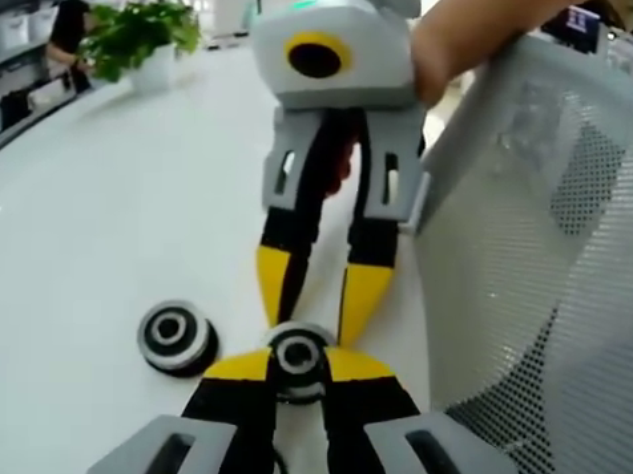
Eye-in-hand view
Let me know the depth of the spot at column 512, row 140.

about 6.9 in

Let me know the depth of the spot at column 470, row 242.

about 7.8 in

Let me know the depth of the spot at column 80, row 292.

about 6.2 in

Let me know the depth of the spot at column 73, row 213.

about 8.9 in

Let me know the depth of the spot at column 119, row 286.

about 6.6 in

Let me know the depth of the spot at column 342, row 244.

about 8.2 in

